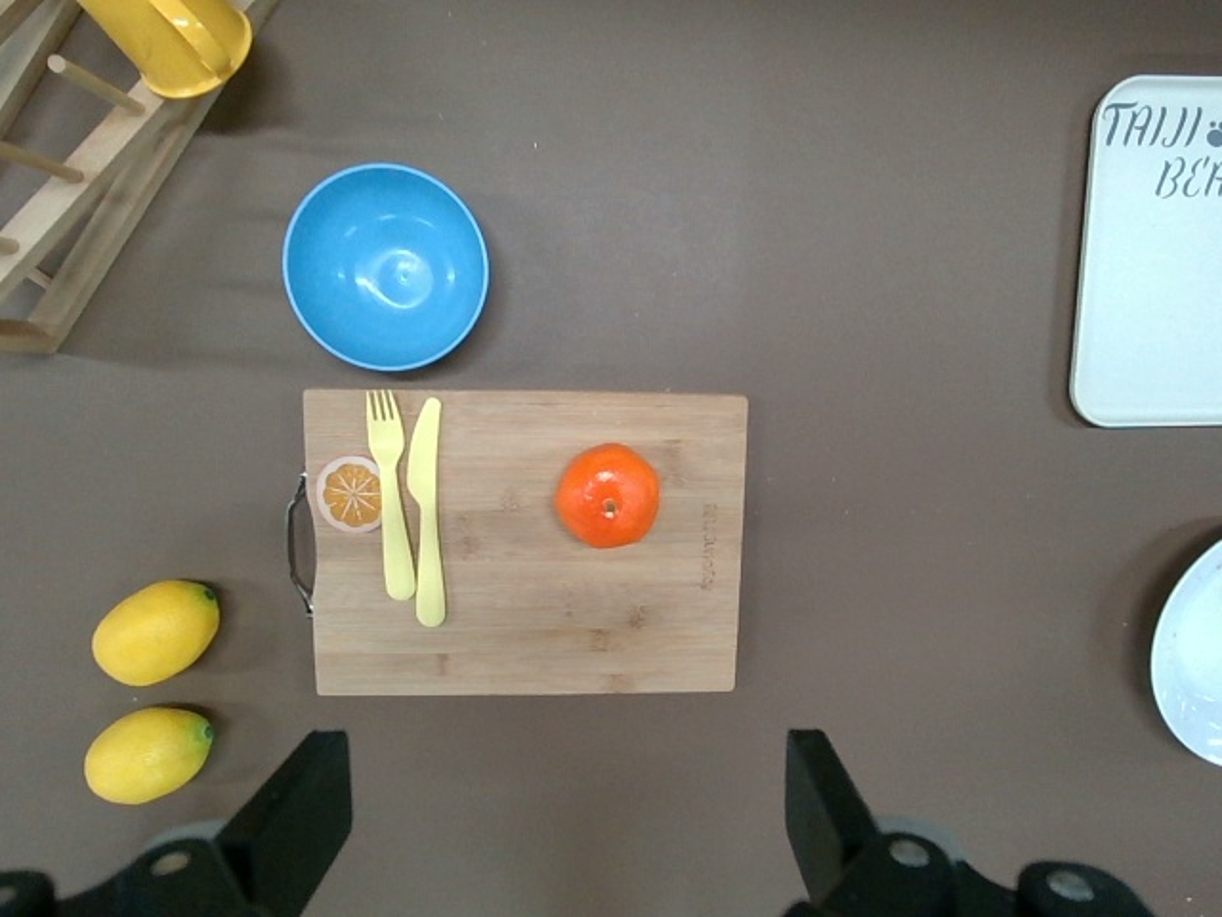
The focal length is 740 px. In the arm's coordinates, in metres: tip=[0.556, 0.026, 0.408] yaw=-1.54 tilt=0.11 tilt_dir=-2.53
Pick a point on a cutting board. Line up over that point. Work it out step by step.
Cutting board: pixel (554, 616)
Where the gripper would land: (571, 460)
Gap right in the picture ≈ -0.017 m
Gap up in the picture ≈ -0.126 m
Picture right, in the arm's axes = (cos(yaw), sin(yaw)) = (cos(-1.54), sin(-1.54)) = (0.031, -1.000)
Picture up, in the arm's axes = (-sin(yaw), cos(yaw)) = (1.000, 0.031)
Move = gap right * picture right + gap up * picture up = -0.017 * (0.031, -1.000) + (-0.126) * (1.000, 0.031) = (-0.127, 0.013) m
Goal = tip + move = (0.556, 0.026) + (-0.127, 0.013) = (0.429, 0.039) m
Length of the move = sqrt((-0.127)^2 + 0.013^2) = 0.128 m
Lined up before the move (within 0.02 m)? 0.128 >= 0.02, so no
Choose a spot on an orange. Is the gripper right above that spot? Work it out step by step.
Orange: pixel (608, 488)
Where the gripper would land: (571, 460)
Gap right in the picture ≈ 0.025 m
Gap up in the picture ≈ -0.015 m
Picture right, in the arm's axes = (cos(yaw), sin(yaw)) = (cos(-1.54), sin(-1.54)) = (0.031, -1.000)
Picture up, in the arm's axes = (-sin(yaw), cos(yaw)) = (1.000, 0.031)
Move = gap right * picture right + gap up * picture up = 0.025 * (0.031, -1.000) + (-0.015) * (1.000, 0.031) = (-0.014, -0.025) m
Goal = tip + move = (0.556, 0.026) + (-0.014, -0.025) = (0.542, 0.001) m
Length of the move = sqrt((-0.014)^2 + (-0.025)^2) = 0.029 m
Lined up (within 0.02 m)? 0.029 >= 0.02, so no
